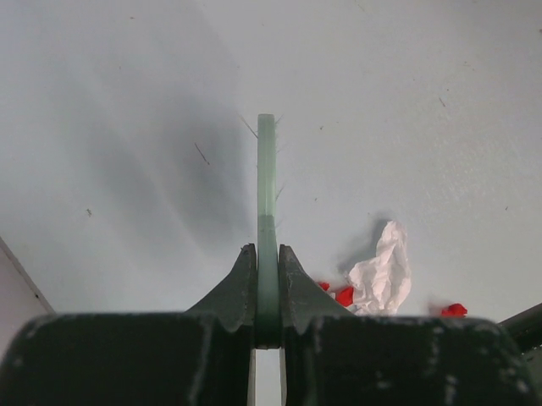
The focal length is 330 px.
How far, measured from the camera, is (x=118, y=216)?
0.353m

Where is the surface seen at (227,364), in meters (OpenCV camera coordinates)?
(-0.007, 0.024, 0.050)

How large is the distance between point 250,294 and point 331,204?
0.260 meters

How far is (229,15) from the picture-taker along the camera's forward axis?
31.1 centimetres

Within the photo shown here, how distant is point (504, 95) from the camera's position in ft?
1.022

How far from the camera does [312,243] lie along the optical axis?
34.7 cm

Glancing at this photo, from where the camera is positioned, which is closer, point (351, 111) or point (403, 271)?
point (351, 111)

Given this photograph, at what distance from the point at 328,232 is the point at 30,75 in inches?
13.48

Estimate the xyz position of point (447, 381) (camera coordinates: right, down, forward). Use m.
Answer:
(0.016, 0.016, 0.030)

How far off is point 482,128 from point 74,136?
0.409 m

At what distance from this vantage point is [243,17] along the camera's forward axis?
0.311m

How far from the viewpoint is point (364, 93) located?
0.317 metres

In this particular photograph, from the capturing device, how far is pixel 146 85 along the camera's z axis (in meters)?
0.327

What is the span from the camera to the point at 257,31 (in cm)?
31.2

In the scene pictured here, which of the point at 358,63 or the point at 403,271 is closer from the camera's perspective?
the point at 358,63

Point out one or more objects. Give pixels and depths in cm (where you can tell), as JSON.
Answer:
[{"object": "brush", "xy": [267, 169]}, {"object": "white crumple", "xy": [383, 271], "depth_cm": 33.8}]

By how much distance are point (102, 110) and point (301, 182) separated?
0.705ft
